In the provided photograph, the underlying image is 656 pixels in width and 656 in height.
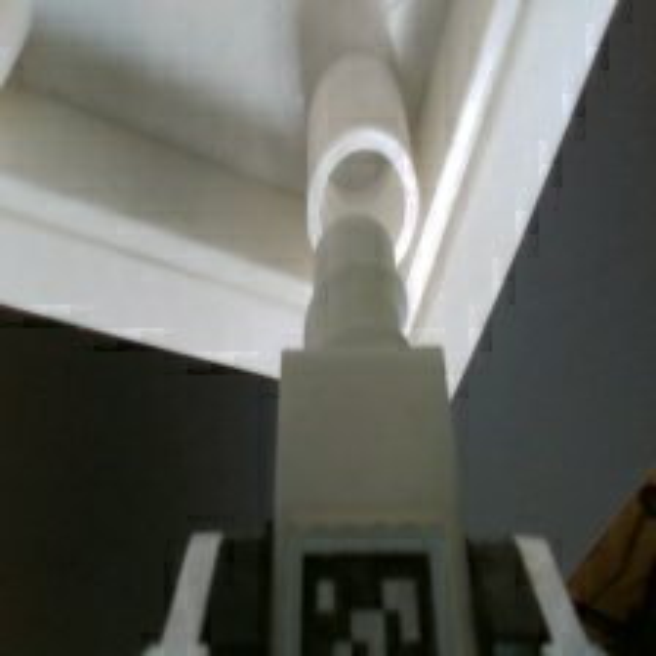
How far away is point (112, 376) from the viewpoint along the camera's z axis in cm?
20.2

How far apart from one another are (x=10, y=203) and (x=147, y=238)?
1.52 inches

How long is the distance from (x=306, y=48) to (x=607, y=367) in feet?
0.532

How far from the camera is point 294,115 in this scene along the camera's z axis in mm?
151

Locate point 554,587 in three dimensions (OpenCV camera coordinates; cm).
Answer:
(3.5, 2.3, 7.3)

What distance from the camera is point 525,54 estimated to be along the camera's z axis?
11.7 centimetres

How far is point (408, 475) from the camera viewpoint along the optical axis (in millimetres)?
73

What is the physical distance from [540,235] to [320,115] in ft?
0.310

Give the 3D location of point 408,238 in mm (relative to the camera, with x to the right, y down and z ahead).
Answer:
(23, -14, 140)

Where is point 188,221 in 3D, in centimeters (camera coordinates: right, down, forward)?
(-4.4, -1.7, 14.1)

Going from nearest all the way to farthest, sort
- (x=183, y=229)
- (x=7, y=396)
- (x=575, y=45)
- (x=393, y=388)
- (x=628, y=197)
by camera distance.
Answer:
(x=393, y=388)
(x=575, y=45)
(x=183, y=229)
(x=628, y=197)
(x=7, y=396)

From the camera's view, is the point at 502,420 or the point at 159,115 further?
the point at 502,420

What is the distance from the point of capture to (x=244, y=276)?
145 mm

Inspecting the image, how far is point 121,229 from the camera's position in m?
0.136

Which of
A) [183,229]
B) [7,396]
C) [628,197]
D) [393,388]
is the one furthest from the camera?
[7,396]

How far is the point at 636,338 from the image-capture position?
0.673ft

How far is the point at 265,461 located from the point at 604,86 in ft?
0.550

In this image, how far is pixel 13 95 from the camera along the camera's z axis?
14.2 cm

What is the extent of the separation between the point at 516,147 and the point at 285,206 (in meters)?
0.074

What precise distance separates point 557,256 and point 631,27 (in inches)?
2.10

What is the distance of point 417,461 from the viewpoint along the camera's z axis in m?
0.073

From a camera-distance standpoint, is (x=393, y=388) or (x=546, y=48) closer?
(x=393, y=388)
